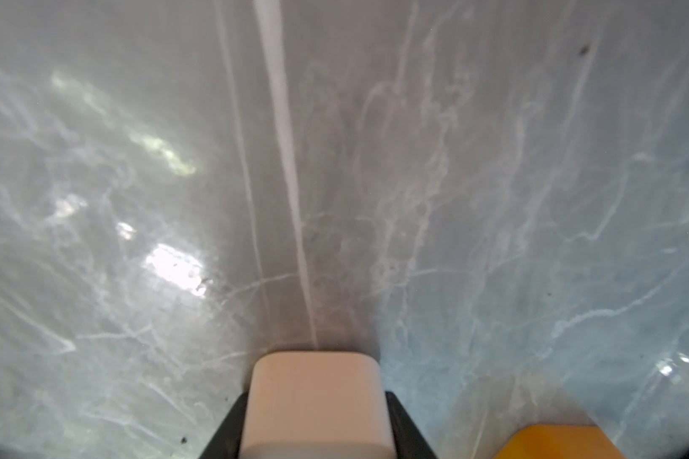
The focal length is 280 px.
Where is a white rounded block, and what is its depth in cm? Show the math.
Pixel: (303, 436)
Endpoints: (243, 428), (391, 428)
Span in the image = 391 - 243 = 148 px
Actual span ≈ 3.7 cm
Depth = focal length · actual span / span in the image = 280 · 3.7 / 148 = 7.0 cm
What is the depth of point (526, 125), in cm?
6.3
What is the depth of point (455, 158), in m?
0.065
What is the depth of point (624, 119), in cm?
6.5
